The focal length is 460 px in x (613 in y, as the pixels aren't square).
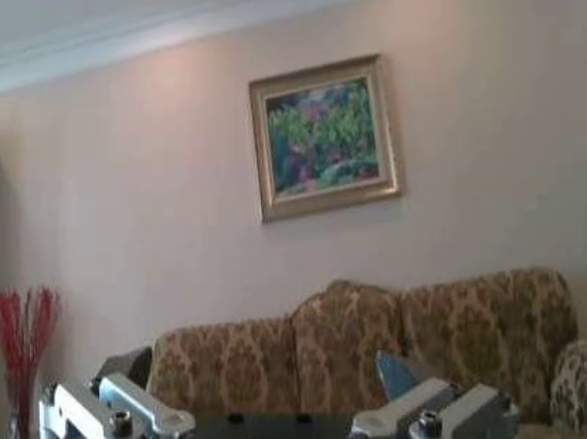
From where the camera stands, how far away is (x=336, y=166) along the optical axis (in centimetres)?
273.7

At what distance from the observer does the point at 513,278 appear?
233.2cm

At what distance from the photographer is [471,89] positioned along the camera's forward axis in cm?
275.9

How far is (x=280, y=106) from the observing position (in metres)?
2.768

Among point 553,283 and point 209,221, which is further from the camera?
point 209,221

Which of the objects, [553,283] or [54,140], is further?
[54,140]

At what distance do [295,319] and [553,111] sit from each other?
5.501 feet

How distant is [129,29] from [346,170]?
5.065 ft

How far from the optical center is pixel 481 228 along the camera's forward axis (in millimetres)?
2653

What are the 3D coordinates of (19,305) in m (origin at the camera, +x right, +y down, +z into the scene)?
(-1.615, 0.379, 2.531)

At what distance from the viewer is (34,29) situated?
2.792m

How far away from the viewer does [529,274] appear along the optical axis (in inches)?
91.88

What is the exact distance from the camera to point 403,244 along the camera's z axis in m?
2.660

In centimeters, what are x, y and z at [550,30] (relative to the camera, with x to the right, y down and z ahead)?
(144.1, -80.7, 278.2)

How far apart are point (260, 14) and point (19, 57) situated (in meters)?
1.636

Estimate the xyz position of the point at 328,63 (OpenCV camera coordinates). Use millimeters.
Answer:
(199, -713, 2815)

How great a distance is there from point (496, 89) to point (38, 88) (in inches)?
111.88

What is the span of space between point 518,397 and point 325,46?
5.659 feet

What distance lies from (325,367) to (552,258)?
1.306 meters

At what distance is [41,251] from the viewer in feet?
8.939
